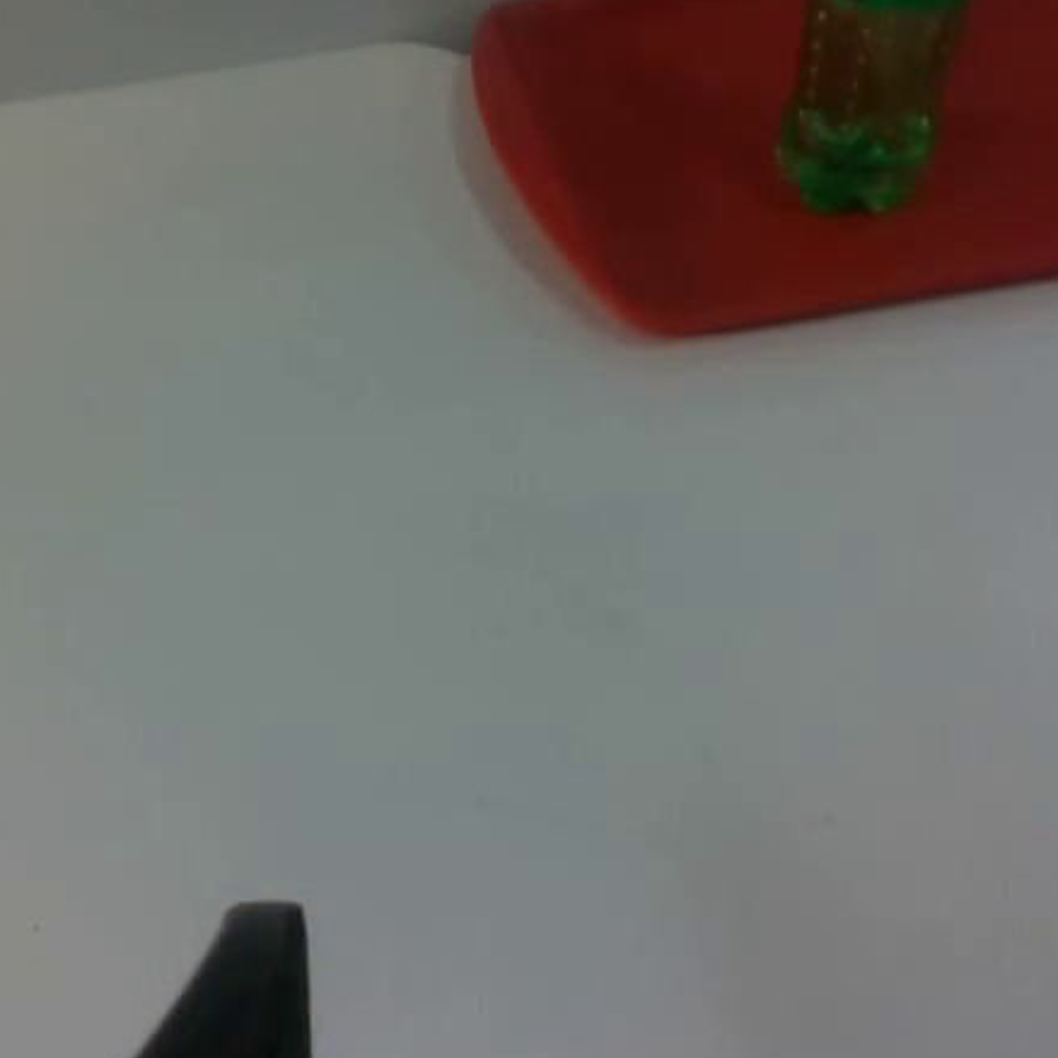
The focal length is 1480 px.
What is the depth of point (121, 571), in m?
0.535
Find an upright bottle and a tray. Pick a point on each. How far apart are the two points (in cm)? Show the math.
Upright bottle: at (865, 114), depth ≈ 60.4 cm
Tray: at (699, 208), depth ≈ 65.0 cm
Gap in the image plane ≈ 6.1 cm
Depth gap = 65.0 − 60.4 = 4.6 cm
Straight-line distance = √(gap in the image plane² + depth gap²) = √(6.1² + 4.6²) = 7.6 cm
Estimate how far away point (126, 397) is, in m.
0.595
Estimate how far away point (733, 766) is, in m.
0.472
